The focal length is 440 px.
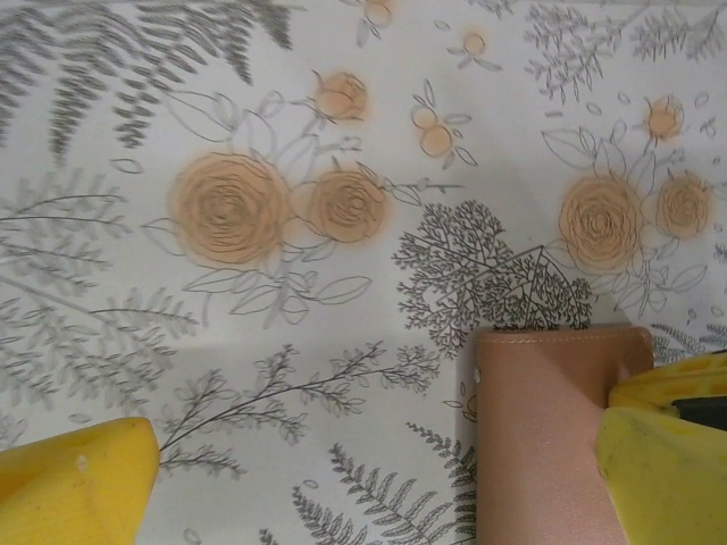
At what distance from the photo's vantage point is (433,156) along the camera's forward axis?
6.63 inches

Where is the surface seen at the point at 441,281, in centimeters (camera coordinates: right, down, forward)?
(2.8, 0.3, 16.8)

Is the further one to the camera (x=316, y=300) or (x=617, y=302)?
(x=617, y=302)

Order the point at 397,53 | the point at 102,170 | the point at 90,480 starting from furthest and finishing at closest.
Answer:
the point at 397,53, the point at 102,170, the point at 90,480

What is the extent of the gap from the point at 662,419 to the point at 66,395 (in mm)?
166

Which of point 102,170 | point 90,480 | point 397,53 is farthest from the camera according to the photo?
point 397,53

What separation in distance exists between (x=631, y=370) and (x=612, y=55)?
0.131 meters

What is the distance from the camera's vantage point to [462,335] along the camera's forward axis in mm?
170

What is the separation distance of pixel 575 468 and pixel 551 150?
122 millimetres

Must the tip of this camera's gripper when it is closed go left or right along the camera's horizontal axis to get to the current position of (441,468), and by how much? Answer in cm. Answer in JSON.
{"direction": "right", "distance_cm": 2.6}

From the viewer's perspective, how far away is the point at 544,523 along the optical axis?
0.158 metres

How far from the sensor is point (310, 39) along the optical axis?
0.160 metres

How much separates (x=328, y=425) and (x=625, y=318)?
0.425 feet

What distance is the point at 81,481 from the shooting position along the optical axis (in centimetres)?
7.2

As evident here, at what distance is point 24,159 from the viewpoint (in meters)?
0.141

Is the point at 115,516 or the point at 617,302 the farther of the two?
the point at 617,302

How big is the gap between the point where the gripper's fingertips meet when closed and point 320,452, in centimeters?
7.4

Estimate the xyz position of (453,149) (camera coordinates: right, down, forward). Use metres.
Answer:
(0.033, -0.048, 0.170)

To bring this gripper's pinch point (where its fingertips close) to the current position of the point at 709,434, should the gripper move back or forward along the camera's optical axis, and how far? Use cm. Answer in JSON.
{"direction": "back", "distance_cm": 1.7}

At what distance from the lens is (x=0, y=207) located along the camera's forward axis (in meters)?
0.140

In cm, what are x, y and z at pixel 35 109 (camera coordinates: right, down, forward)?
(-10.8, -5.3, 14.2)

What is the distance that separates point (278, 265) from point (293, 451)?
66 mm

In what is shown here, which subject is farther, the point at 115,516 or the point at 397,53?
the point at 397,53

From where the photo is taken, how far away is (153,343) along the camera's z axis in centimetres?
14.8

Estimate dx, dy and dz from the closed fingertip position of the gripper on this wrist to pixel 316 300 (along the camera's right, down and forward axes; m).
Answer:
(-0.020, -0.025, 0.065)

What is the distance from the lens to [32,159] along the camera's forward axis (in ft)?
0.465

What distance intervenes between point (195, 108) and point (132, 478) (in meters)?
0.118
